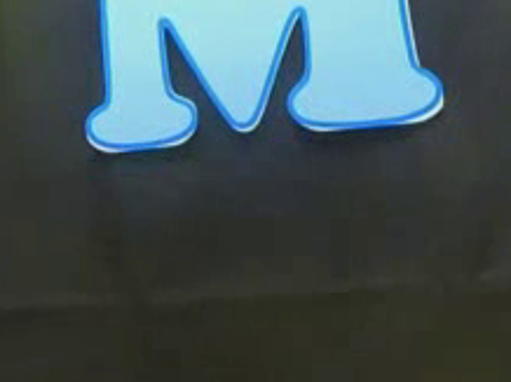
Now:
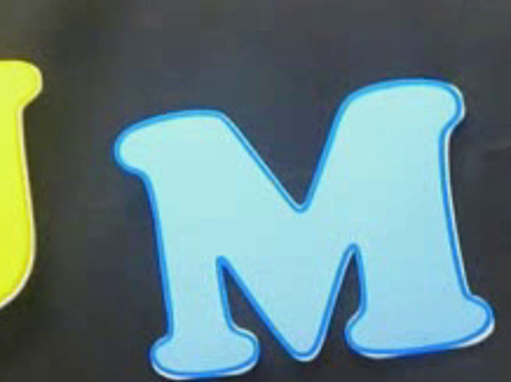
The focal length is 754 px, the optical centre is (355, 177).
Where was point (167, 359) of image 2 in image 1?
[102, 130]
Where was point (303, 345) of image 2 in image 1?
[243, 115]
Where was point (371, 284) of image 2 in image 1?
[316, 50]
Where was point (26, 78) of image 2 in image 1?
out of view
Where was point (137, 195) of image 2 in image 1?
out of view
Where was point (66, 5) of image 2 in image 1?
out of view
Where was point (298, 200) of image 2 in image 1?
out of view
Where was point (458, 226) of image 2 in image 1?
out of view
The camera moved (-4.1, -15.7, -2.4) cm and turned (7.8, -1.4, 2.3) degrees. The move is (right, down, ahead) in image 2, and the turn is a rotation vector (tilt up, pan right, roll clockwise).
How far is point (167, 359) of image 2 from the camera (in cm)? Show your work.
In image 1: (102, 130)
Lens distortion: too large to triangulate
Depth by eye ≈ 75.7 cm
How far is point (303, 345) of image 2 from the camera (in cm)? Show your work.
In image 1: (243, 115)
Lens distortion: too large to triangulate
Depth by eye ≈ 75.5 cm
